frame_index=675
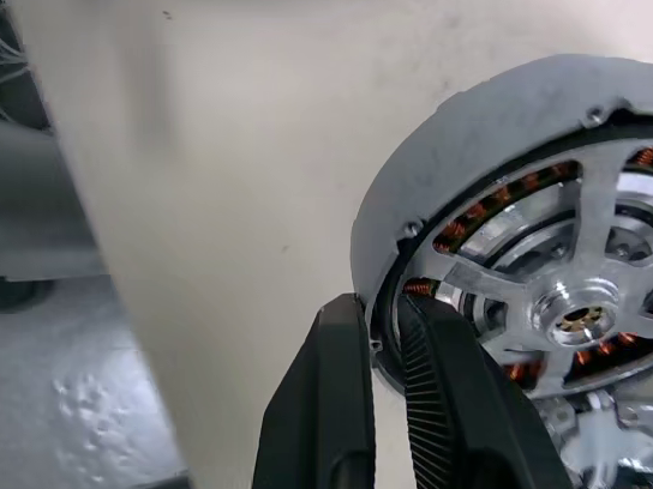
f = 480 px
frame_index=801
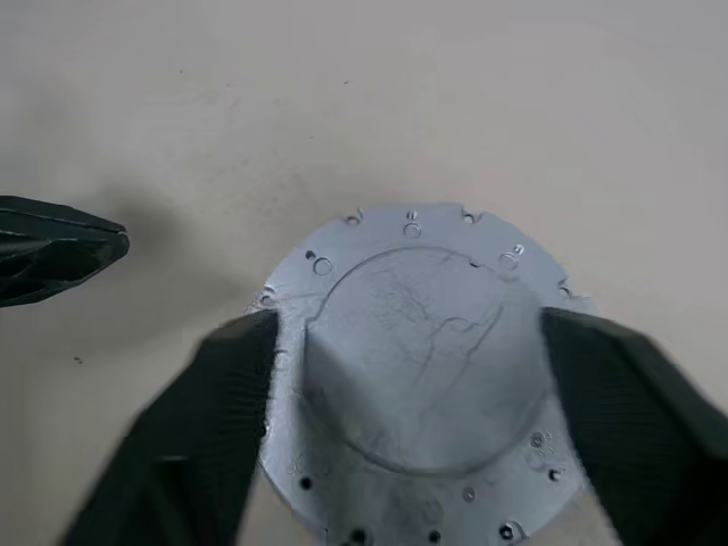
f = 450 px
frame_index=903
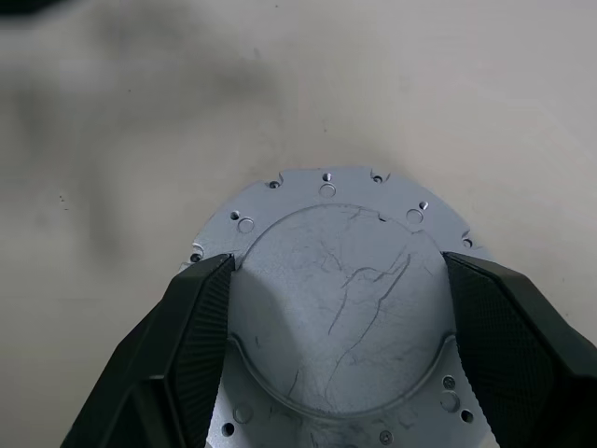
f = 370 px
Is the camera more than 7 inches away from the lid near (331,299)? no
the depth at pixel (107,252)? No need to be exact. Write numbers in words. five inches
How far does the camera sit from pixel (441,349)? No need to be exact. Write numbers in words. three inches
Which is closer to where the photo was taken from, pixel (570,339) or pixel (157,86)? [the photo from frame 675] pixel (570,339)
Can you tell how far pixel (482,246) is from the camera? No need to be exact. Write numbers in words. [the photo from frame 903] four inches
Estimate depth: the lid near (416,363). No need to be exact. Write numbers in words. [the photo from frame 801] four inches
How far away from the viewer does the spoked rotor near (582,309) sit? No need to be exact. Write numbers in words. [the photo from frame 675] four inches
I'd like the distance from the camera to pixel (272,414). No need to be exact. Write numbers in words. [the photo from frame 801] four inches
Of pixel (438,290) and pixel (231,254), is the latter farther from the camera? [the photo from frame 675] yes
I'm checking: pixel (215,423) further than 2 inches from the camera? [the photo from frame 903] yes
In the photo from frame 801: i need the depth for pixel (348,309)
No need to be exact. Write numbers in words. four inches
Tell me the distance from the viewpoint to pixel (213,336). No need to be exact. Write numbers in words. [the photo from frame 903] three inches
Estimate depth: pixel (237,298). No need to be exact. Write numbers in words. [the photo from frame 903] four inches
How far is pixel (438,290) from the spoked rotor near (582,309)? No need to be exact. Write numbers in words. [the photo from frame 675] one inch
